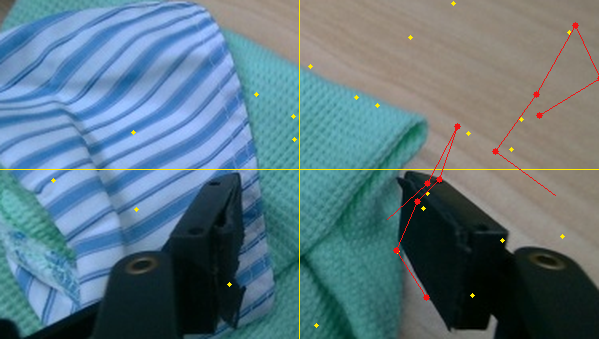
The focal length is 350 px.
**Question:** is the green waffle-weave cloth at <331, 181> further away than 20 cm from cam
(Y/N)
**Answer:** N

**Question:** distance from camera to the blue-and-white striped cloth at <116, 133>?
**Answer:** 11.3 cm

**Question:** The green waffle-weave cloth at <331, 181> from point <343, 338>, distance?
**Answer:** 4.5 cm

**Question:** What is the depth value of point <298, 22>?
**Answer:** 16.4 cm

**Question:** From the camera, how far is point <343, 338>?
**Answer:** 9.8 cm

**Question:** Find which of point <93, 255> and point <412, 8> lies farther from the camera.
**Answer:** point <412, 8>

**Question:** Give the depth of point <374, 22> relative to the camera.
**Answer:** 16.4 cm

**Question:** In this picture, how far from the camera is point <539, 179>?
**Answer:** 12.7 cm

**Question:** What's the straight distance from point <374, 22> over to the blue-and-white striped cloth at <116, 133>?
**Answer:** 12.3 cm

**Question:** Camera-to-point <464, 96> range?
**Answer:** 14.4 cm

